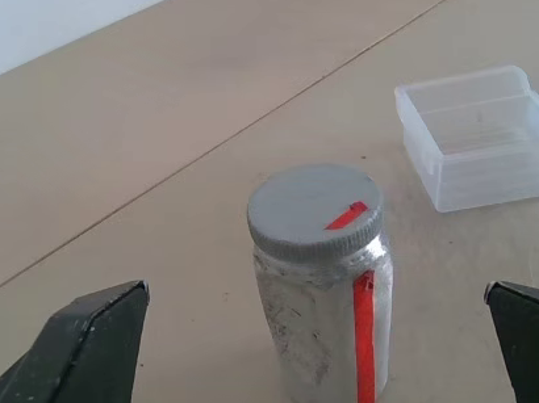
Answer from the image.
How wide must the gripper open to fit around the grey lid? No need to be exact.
0.05 m
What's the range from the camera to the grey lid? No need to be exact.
0.18 m
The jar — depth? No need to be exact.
0.17 m
